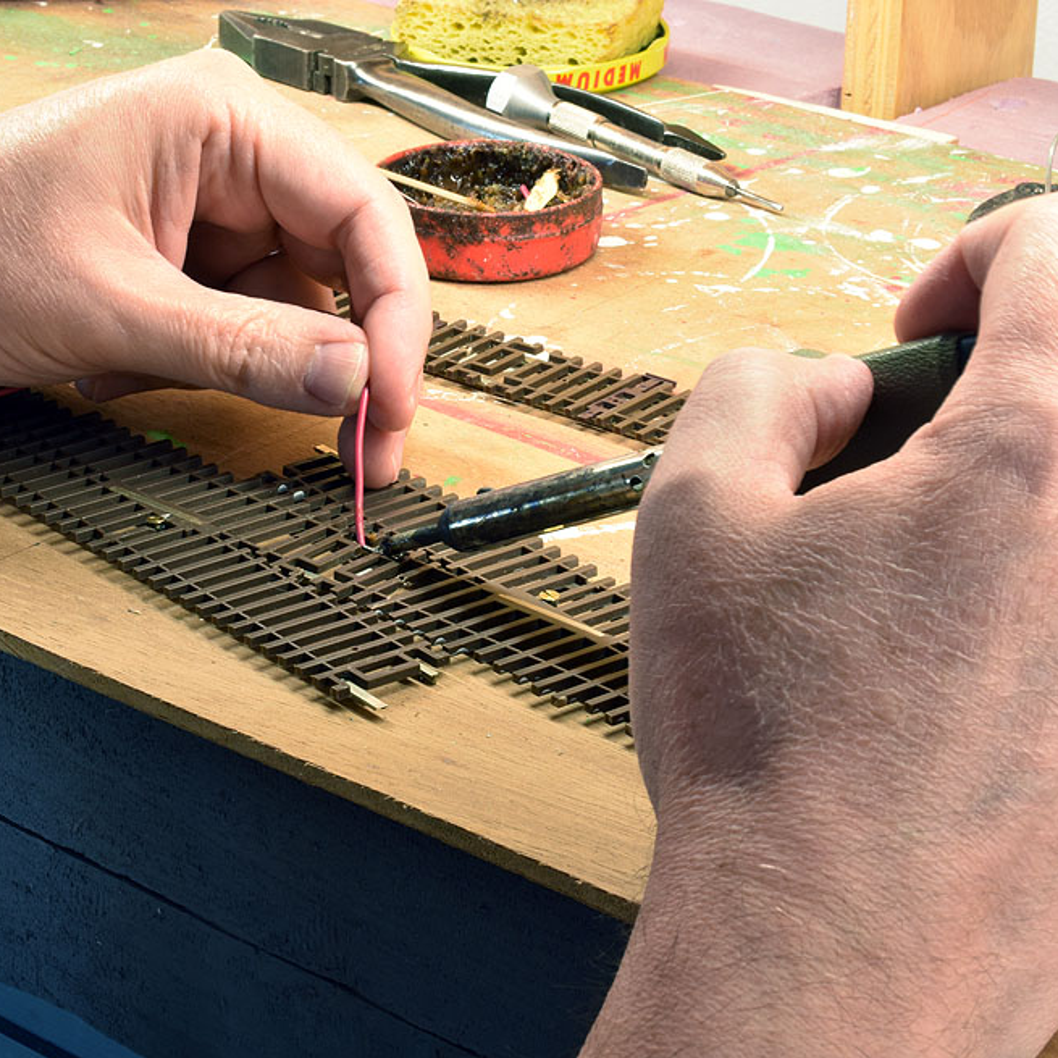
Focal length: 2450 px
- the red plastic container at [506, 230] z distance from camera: 71.8 centimetres.
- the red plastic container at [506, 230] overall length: 5.8 centimetres.
